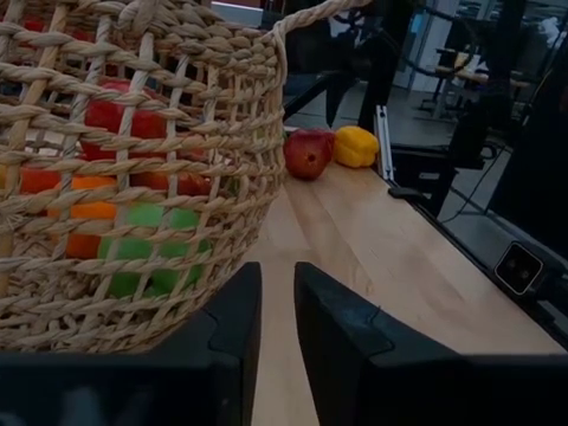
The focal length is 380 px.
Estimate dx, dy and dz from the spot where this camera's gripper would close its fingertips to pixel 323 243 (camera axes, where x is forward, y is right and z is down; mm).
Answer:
(330, 44, 14)

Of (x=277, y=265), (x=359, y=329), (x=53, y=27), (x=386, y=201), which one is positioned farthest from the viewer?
(x=386, y=201)

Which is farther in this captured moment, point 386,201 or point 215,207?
point 386,201

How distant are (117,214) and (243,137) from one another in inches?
3.99

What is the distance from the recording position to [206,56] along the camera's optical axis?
0.225 meters

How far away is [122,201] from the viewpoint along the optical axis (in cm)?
19.1

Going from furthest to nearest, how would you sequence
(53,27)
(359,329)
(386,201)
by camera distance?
(386,201)
(53,27)
(359,329)

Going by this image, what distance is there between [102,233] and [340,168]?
53.3 cm

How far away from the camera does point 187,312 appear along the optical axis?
0.260 metres

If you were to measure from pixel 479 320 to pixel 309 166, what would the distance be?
0.333 m

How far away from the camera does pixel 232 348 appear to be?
6.0 cm

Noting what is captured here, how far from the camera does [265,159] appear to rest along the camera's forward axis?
288mm

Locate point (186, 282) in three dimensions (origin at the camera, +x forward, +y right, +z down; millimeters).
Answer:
(243, -63, 45)

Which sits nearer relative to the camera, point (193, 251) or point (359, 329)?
point (359, 329)

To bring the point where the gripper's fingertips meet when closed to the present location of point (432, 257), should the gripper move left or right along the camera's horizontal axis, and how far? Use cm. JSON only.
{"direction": "right", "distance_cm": 17.1}

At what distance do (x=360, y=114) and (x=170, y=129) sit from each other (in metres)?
0.661

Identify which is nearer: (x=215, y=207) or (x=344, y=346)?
(x=344, y=346)

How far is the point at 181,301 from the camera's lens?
0.801 feet

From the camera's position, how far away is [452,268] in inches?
17.61

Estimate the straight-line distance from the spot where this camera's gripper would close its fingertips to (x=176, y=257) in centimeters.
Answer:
13.2

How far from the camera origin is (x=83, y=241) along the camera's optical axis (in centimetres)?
19.6

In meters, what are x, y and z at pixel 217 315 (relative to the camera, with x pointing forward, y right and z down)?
(0.071, -0.013, 0.019)

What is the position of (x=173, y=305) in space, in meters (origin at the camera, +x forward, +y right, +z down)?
(0.240, -0.071, 0.060)

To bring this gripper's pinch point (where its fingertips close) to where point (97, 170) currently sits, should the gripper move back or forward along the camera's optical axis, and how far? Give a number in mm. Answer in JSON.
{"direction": "forward", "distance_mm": 71}

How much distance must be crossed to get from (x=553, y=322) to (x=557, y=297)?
27mm

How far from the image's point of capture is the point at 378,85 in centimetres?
79.2

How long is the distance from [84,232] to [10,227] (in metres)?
0.033
